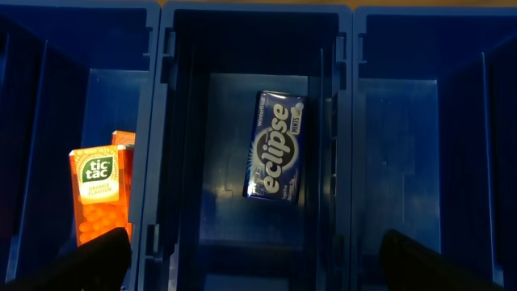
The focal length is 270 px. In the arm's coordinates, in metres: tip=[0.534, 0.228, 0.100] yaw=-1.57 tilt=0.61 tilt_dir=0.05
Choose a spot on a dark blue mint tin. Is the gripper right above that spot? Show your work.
Dark blue mint tin: at (273, 169)
Where the gripper would land: (263, 202)
Gap right in the picture ≈ 0.007 m
Gap up in the picture ≈ 0.025 m
Picture right, in the arm's axes = (cos(yaw), sin(yaw)) = (cos(-1.57), sin(-1.57)) = (0.001, -1.000)
Picture up, in the arm's axes = (-sin(yaw), cos(yaw)) = (1.000, 0.001)
Move = gap right · picture right + gap up · picture up = 0.007 · (0.001, -1.000) + 0.025 · (1.000, 0.001) = (0.025, -0.007) m
Goal = tip + move = (0.534, 0.228) + (0.025, -0.007) = (0.559, 0.221) m
Distance to move = √(0.025² + (-0.007)²) = 0.026 m
Lined up (within 0.02 m)? 0.026 ≥ 0.02, so no
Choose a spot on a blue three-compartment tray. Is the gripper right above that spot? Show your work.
Blue three-compartment tray: at (402, 71)
Where the gripper would land: (263, 202)
Gap right in the picture ≈ 0.102 m
Gap up in the picture ≈ 0.099 m
Picture right, in the arm's axes = (cos(yaw), sin(yaw)) = (cos(-1.57), sin(-1.57)) = (0.001, -1.000)
Picture up, in the arm's axes = (-sin(yaw), cos(yaw)) = (1.000, 0.001)
Move = gap right · picture right + gap up · picture up = 0.102 · (0.001, -1.000) + 0.099 · (1.000, 0.001) = (0.099, -0.102) m
Goal = tip + move = (0.534, 0.228) + (0.099, -0.102) = (0.633, 0.126) m
Distance to move = √(0.099² + (-0.102)²) = 0.142 m
Lined up (within 0.02 m)? 0.142 ≥ 0.02, so no
